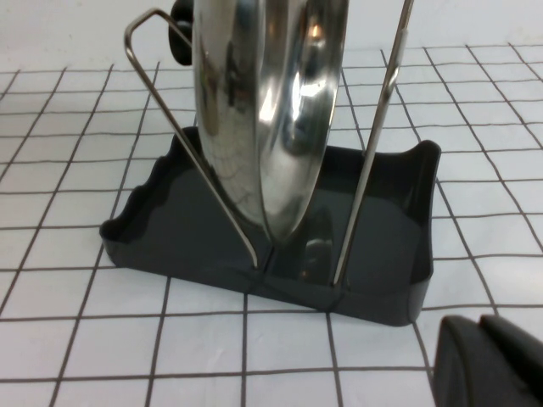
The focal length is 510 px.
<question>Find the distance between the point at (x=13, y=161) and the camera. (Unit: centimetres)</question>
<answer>42.8 cm.</answer>
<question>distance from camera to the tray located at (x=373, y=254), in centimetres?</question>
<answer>34.5 cm.</answer>
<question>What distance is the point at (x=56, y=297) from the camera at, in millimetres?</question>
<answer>320 mm.</answer>
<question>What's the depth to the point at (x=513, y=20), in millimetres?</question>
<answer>554 mm.</answer>
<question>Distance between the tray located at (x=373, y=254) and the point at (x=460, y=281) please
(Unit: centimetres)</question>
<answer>5.6 cm.</answer>
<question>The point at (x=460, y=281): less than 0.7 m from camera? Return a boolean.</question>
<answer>True</answer>
